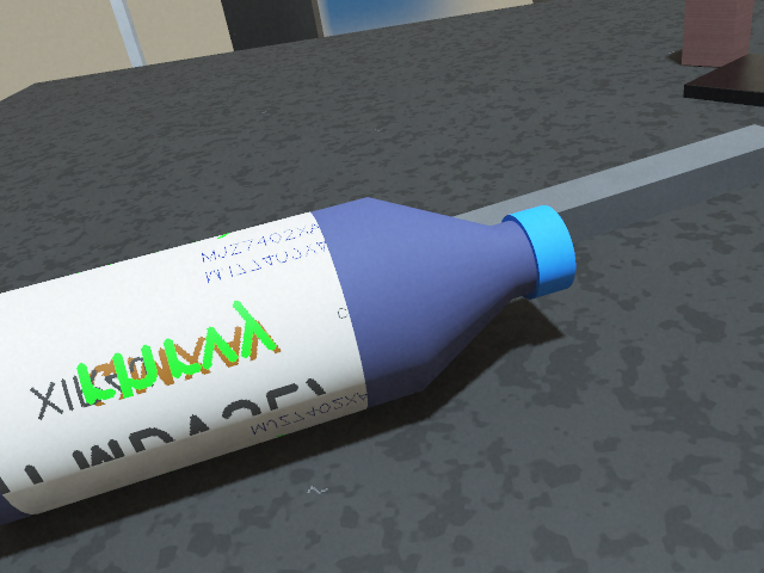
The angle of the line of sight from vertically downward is 60°.
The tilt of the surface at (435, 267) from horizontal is 56°.
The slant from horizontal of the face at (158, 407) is 79°.
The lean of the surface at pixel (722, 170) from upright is 0°.
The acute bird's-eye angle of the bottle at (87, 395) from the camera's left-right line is 17°.
